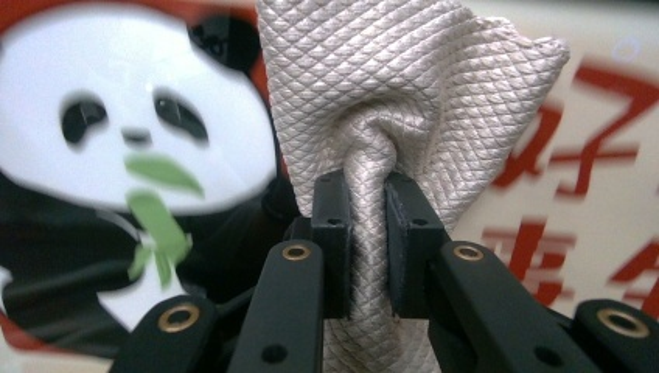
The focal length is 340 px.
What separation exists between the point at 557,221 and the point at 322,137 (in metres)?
0.097

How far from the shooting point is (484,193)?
0.121 m

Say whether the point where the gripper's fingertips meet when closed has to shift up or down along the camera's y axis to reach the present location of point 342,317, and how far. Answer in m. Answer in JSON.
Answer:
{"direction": "down", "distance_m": 0.023}

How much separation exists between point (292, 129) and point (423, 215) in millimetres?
38

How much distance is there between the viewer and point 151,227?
4.73 inches

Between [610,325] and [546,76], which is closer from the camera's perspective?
[610,325]

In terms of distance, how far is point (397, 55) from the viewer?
0.076m

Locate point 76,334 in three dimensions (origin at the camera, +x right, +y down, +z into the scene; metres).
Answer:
(-0.103, 0.061, 0.137)

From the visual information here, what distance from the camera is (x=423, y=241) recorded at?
7.4 centimetres

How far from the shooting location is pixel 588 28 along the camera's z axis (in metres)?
0.101

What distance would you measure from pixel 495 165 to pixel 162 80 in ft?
0.330

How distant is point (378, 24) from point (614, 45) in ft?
0.268

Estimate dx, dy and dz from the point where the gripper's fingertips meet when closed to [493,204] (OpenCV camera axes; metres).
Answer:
(0.051, -0.002, 0.010)

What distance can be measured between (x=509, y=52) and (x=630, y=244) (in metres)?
0.101

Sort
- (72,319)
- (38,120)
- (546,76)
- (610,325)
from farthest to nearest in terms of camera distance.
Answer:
(72,319)
(38,120)
(546,76)
(610,325)

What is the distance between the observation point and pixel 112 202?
0.383 feet

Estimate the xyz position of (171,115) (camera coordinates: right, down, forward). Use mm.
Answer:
(-50, -23, 106)

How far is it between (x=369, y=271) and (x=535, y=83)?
62 millimetres

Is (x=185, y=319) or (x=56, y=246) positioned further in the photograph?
(x=56, y=246)

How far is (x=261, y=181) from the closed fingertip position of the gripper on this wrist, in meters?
0.033

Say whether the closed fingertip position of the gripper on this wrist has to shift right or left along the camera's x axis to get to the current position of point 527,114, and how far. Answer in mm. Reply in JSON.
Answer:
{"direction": "right", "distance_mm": 42}

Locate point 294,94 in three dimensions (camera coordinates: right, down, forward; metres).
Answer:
(-0.008, -0.022, 0.079)

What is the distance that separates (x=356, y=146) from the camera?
90mm

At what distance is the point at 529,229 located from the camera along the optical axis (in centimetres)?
12.5

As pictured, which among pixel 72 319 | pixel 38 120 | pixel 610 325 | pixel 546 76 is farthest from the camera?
pixel 72 319

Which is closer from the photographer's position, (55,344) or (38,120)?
(38,120)

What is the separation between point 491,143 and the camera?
3.51 inches
